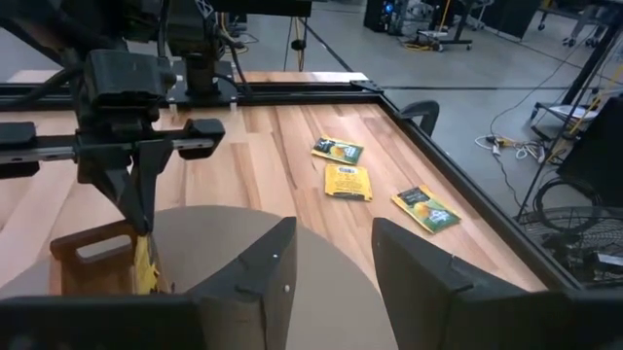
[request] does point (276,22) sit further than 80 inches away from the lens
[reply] Yes.
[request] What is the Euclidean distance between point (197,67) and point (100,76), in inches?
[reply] roughly 14.0 inches
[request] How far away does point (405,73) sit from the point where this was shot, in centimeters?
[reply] Around 341.6 centimeters.
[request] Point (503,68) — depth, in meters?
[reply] That's 3.913 meters.
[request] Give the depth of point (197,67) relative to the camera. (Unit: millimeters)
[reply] It's 553 millimeters away.
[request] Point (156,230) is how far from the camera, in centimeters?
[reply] About 35.2 centimeters from the camera.
